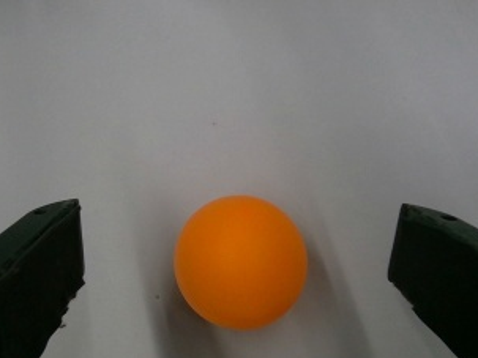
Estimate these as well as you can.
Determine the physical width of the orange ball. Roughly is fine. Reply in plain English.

About 4 centimetres.

